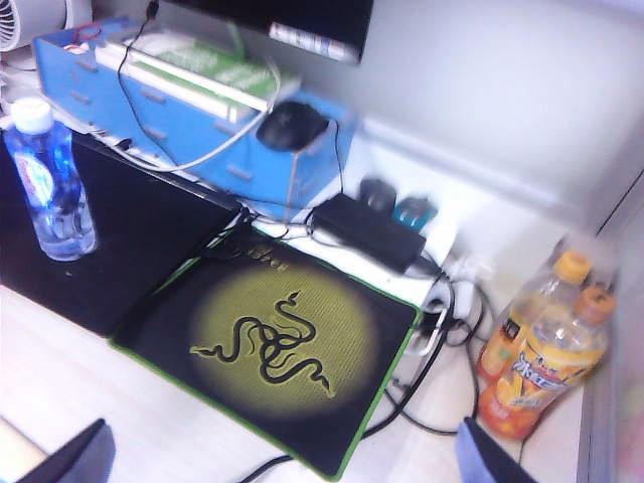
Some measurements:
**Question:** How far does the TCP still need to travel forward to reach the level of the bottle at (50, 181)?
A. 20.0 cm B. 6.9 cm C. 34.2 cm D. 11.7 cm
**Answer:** C.

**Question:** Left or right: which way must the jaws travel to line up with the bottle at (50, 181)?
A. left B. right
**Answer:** A.

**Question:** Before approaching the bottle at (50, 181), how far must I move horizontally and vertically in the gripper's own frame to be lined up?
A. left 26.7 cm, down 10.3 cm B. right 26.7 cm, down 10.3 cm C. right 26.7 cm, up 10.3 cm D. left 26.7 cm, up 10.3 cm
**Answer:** A.

